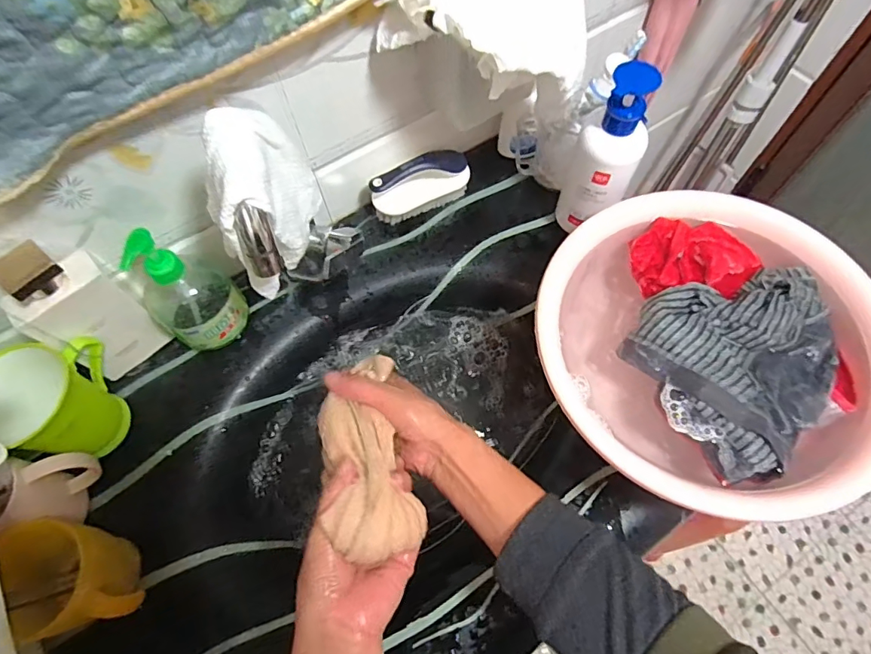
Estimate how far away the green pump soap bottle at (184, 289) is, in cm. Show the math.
Endpoints: (120, 258), (243, 331)
Actual span ~ 14.8 cm
Span in the image = sqrt((243 - 120)**2 + (331 - 258)**2) = 143 px
Focal length ~ 490 px
Depth = focal length * actual span / span in the image = 490 * 14.8 / 143 = 50.7 cm
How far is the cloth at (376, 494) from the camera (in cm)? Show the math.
Endpoints: (352, 369), (391, 558)
Actual span ~ 16.5 cm
Span in the image = sqrt((391 - 352)**2 + (558 - 369)**2) = 193 px
Depth = focal length * actual span / span in the image = 490 * 16.5 / 193 = 41.9 cm
